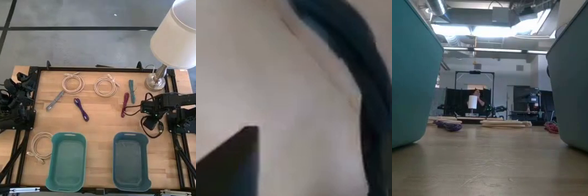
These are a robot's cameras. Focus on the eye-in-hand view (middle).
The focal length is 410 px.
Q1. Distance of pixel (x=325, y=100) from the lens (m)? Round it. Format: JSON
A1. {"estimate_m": 0.14}

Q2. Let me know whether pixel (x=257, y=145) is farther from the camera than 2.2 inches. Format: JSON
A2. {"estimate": true}

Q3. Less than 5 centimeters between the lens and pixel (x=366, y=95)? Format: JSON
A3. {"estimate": false}

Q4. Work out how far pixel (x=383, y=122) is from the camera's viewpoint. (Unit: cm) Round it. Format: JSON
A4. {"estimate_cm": 13}

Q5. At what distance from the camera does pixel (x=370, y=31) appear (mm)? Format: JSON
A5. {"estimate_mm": 129}

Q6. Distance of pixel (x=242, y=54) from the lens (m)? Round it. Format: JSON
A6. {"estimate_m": 0.14}

